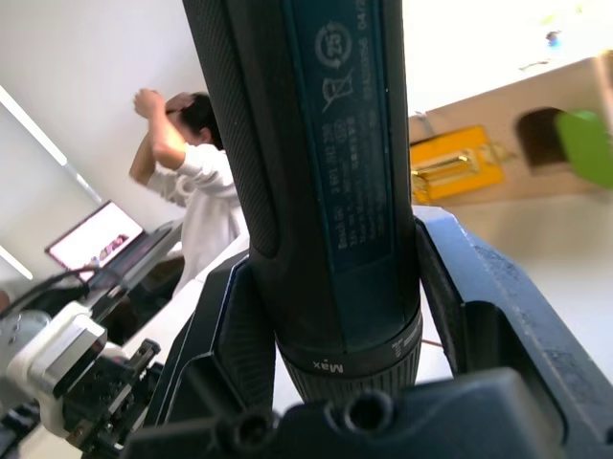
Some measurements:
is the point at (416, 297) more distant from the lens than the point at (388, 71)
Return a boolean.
True

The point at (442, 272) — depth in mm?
Its depth is about 63 millimeters.

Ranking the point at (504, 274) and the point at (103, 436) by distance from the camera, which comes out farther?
The point at (103, 436) sits farther back.

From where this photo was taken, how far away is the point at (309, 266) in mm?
Somewhere near 66 millimeters.

